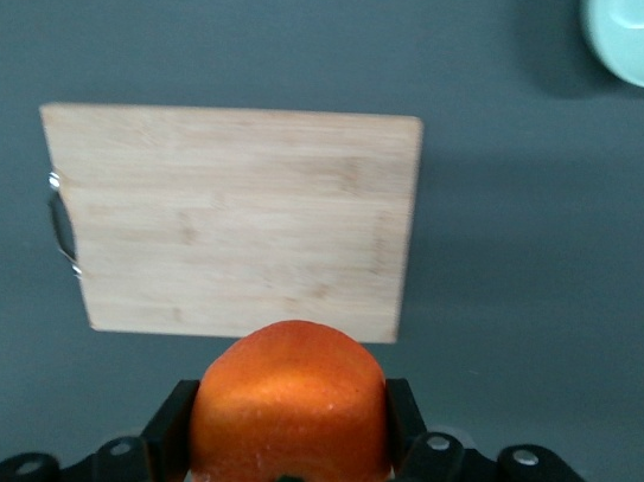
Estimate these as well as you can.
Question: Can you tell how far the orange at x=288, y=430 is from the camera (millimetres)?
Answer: 126 mm

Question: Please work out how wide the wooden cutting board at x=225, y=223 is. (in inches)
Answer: 12.9 in

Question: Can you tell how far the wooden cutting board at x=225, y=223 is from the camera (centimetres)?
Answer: 43.8 cm

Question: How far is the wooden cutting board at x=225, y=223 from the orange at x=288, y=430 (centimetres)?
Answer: 33.1 cm

